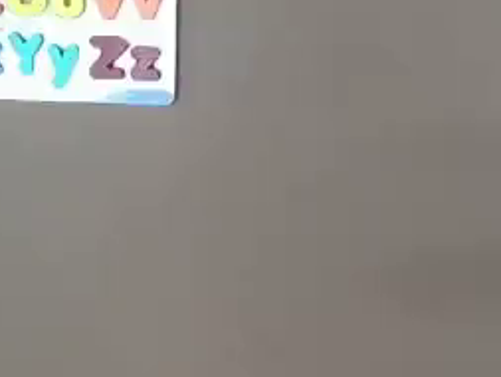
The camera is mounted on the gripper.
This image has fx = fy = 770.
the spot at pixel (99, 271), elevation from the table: 0.0 cm
